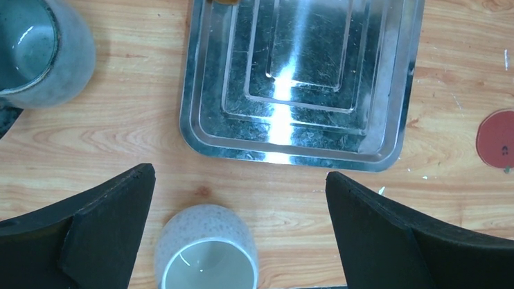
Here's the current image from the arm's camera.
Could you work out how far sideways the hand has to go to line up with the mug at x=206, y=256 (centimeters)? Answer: 3.7 cm to the left
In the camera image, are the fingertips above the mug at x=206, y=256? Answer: yes
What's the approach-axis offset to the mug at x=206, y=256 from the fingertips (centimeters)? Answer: 2.6 cm
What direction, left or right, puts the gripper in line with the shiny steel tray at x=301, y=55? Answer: right
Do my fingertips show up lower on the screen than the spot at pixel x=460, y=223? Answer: no
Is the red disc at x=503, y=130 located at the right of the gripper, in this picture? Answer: yes
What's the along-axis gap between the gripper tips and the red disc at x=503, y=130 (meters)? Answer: 0.182 m
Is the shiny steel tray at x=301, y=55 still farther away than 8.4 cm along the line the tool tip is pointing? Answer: yes
